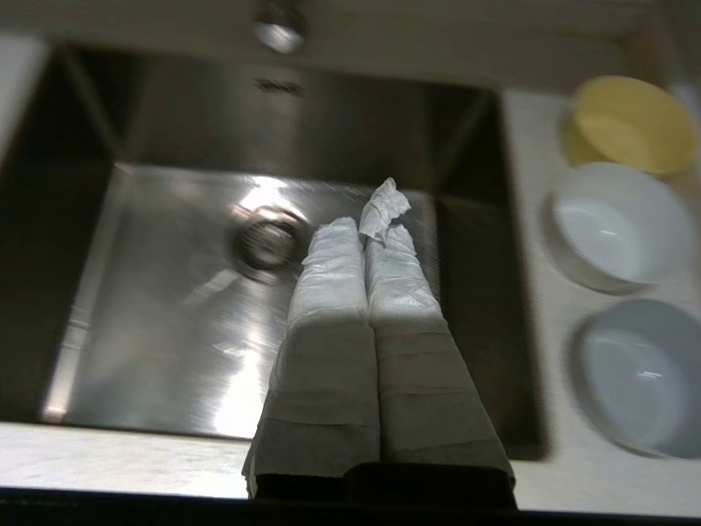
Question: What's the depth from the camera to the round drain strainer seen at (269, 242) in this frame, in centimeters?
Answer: 66.8cm

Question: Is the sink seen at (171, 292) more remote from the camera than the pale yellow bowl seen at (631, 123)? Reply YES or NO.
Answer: YES

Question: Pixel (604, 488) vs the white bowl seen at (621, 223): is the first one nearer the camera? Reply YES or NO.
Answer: YES

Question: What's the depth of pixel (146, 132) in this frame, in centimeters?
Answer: 60.4cm

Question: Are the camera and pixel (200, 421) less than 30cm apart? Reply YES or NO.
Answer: NO

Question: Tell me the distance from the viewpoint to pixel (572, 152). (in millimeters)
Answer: 500mm

